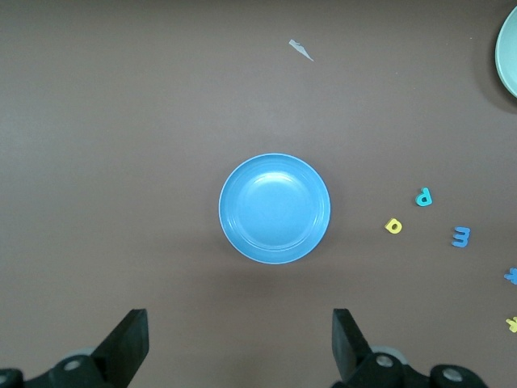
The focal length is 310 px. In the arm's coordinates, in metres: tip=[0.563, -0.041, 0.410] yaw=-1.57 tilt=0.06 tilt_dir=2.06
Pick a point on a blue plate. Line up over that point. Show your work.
Blue plate: pixel (273, 201)
Going straight down, the gripper lands at: (267, 205)
Gap right in the image ≈ 0.010 m
Gap up in the image ≈ 0.006 m
Image right, in the arm's axes = (cos(yaw), sin(yaw)) = (cos(-1.57), sin(-1.57)) = (0.001, -1.000)
Image up, in the arm's axes = (-sin(yaw), cos(yaw)) = (1.000, 0.001)
Move = gap right · image right + gap up · image up = 0.010 · (0.001, -1.000) + 0.006 · (1.000, 0.001) = (0.006, -0.010) m
Goal = tip + move = (0.563, -0.041) + (0.006, -0.010) = (0.569, -0.051) m
Length of the move = √(0.006² + (-0.010)²) = 0.012 m
Lined up before moving (within 0.02 m)? 0.012 < 0.02, so yes
